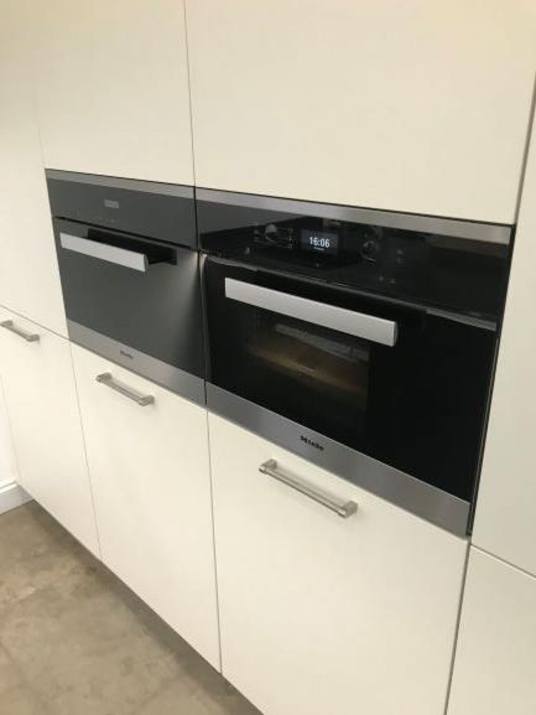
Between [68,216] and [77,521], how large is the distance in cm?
102

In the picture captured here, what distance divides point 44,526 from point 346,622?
158cm

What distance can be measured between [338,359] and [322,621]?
0.53 meters

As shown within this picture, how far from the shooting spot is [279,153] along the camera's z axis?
0.95 meters

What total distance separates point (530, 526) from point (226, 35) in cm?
84

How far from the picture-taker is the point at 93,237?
1455 millimetres

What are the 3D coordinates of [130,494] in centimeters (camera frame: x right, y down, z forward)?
(-37, 37, 165)

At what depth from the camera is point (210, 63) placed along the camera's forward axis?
1.00 m

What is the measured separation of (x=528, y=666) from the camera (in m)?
0.87

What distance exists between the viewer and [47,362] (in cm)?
182

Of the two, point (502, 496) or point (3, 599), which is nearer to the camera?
point (502, 496)

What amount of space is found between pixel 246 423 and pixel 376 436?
0.31 m

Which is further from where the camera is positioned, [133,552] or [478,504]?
[133,552]

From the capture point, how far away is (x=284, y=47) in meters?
0.89

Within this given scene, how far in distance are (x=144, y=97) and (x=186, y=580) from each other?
44.3 inches

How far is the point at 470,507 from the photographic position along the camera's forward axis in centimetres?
87

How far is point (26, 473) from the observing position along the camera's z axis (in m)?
2.25

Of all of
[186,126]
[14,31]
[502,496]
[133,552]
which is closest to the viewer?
[502,496]

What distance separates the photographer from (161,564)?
5.37 feet

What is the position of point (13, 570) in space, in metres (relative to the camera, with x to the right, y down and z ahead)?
(-0.88, 0.74, 2.13)

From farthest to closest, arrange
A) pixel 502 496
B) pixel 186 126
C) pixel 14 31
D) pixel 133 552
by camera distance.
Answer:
pixel 133 552, pixel 14 31, pixel 186 126, pixel 502 496

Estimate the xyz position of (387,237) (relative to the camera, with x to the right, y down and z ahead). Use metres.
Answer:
(0.17, -0.17, 0.85)

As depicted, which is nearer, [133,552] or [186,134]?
[186,134]
